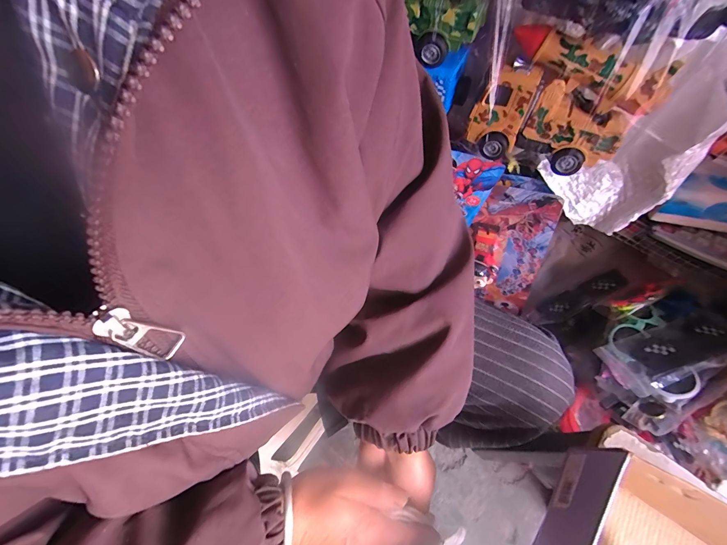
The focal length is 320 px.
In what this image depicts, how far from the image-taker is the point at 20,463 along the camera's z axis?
0.099 metres

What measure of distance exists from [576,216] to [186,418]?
471 mm

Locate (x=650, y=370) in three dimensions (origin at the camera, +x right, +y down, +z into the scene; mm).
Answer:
(360, 123, 399)

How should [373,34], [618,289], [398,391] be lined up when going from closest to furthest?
[373,34] → [398,391] → [618,289]

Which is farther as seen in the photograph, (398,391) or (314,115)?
(398,391)

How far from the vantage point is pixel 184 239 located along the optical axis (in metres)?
0.126

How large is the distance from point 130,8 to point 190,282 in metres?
0.089

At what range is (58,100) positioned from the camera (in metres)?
0.091

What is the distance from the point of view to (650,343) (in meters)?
0.421

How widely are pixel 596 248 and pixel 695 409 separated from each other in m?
0.248

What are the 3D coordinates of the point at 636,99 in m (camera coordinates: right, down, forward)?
(0.236, -0.149, 0.275)

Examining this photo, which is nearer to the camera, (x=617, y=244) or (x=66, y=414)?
(x=66, y=414)

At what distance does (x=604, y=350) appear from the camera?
16.82 inches

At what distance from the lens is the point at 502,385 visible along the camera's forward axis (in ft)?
1.040

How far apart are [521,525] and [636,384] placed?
0.436 meters

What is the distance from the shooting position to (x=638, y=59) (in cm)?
26.9

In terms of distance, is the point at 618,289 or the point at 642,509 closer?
the point at 642,509

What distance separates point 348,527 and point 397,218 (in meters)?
0.255

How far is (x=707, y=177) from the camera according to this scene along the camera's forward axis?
1.260ft

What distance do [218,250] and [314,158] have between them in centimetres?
6.7

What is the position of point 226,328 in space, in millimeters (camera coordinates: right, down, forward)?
(-64, 26, 147)

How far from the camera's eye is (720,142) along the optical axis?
1.202 feet

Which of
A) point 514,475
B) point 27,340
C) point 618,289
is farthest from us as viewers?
point 514,475
